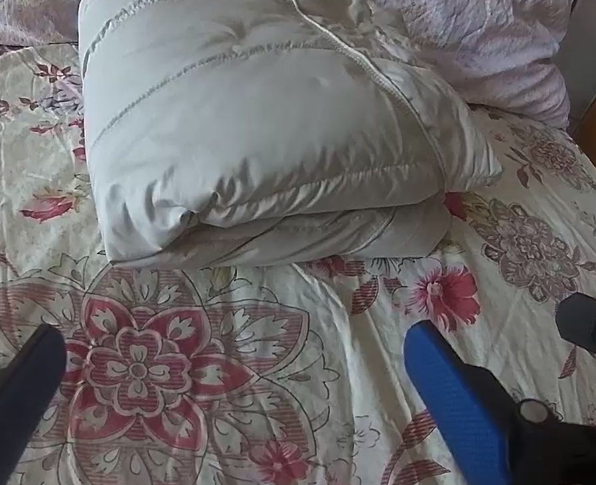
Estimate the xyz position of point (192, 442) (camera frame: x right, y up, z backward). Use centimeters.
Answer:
(-5.0, -10.1, -18.3)

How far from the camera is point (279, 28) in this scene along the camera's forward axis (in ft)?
0.803

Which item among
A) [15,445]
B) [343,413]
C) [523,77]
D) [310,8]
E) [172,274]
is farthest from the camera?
[523,77]

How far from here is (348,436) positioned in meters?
0.207

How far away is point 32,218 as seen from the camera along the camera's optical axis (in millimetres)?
230

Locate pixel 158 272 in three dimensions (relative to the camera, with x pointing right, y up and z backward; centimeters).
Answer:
(-8.5, -1.9, -24.0)

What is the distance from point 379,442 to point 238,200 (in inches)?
6.09

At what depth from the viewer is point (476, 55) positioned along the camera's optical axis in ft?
1.709

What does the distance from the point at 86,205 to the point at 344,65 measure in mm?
194

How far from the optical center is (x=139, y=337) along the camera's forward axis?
0.209 m

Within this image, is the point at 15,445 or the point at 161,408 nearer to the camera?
the point at 15,445

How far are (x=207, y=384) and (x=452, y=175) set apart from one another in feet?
0.705

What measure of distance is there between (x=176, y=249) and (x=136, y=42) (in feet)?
0.441

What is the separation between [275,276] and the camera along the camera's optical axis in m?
0.263

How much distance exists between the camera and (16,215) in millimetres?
227

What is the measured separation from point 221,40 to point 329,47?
73 millimetres

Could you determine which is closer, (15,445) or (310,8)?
(15,445)

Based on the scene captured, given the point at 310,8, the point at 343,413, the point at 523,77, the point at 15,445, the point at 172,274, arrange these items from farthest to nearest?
the point at 523,77
the point at 310,8
the point at 172,274
the point at 343,413
the point at 15,445

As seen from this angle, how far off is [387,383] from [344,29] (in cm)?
25.5

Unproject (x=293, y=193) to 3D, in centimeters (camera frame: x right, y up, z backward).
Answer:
(-0.2, 2.4, -20.2)

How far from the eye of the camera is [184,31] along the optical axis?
220 mm

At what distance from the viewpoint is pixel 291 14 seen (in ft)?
0.866
